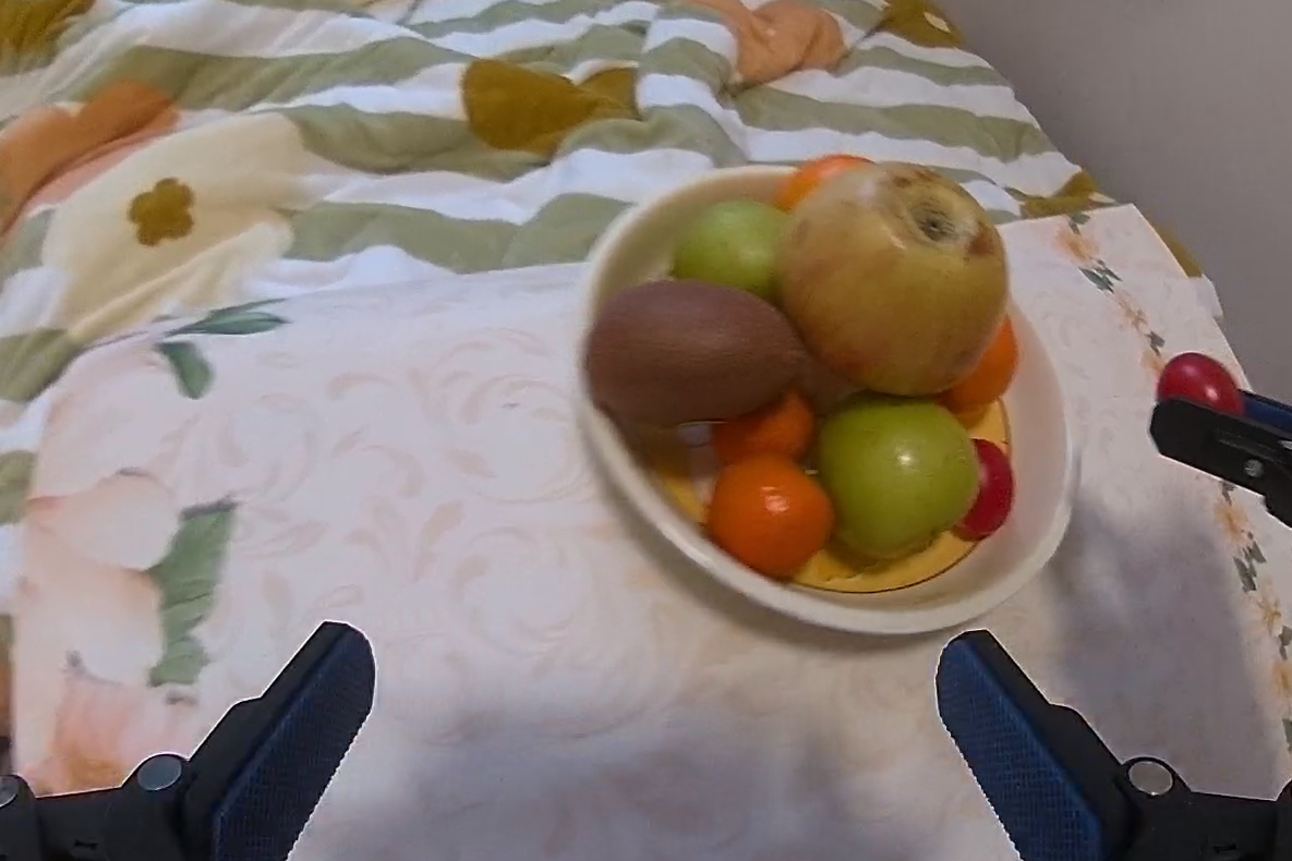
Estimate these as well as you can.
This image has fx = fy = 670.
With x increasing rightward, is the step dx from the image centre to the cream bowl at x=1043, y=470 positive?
yes
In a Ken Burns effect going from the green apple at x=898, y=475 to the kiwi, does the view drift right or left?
left
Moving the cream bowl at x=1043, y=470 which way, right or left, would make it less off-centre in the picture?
left
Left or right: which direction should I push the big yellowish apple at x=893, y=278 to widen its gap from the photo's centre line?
right
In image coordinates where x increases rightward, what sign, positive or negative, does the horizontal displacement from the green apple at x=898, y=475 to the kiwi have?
negative
